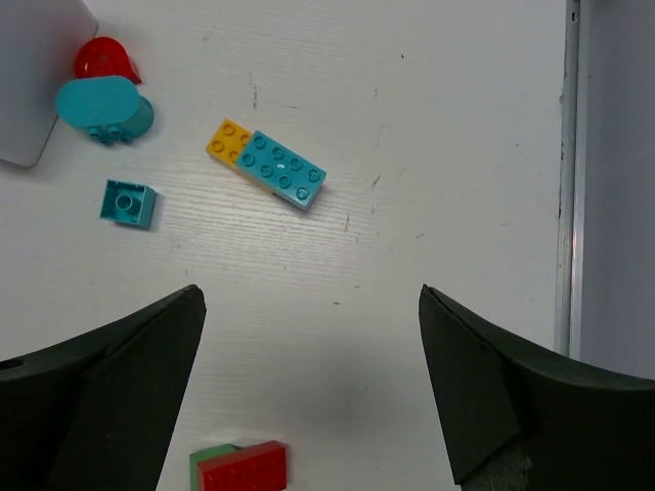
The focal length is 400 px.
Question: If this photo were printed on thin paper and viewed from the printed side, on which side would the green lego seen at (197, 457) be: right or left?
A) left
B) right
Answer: A)

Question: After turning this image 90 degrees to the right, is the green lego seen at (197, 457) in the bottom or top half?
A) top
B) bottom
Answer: A)

